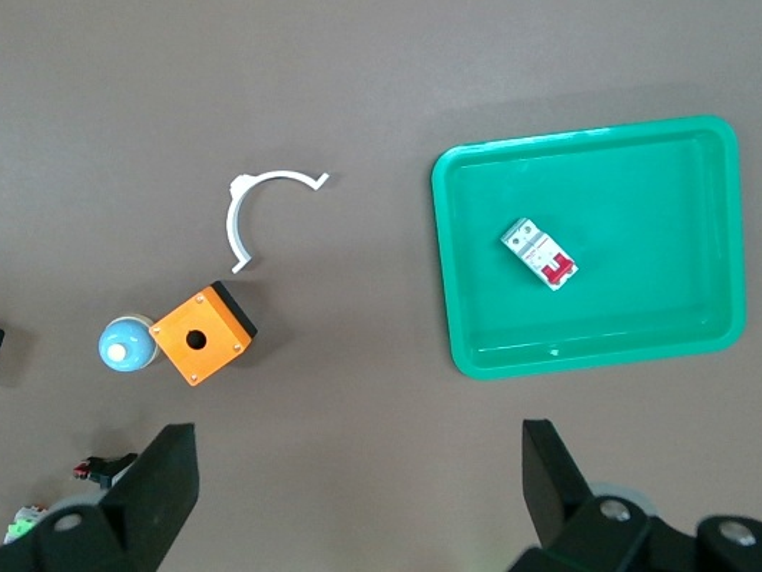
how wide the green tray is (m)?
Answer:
0.334
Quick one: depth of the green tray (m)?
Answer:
0.622
